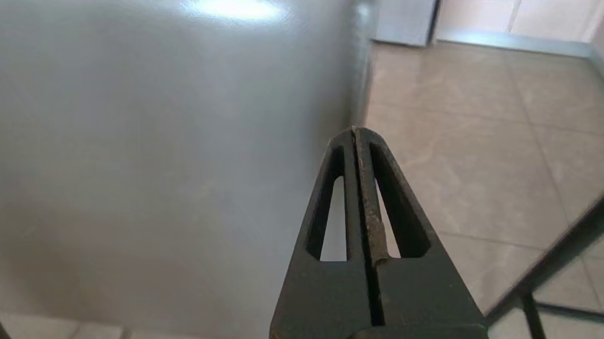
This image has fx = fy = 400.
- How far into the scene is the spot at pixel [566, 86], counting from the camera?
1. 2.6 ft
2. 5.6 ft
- 2
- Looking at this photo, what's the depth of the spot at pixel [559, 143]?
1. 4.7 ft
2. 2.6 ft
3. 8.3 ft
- 1
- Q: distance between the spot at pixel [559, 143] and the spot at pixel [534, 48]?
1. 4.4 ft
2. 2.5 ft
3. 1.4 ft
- 2
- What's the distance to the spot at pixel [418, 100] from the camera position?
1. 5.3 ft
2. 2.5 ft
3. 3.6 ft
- 1
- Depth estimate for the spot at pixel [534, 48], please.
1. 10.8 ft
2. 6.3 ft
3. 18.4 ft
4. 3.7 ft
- 2
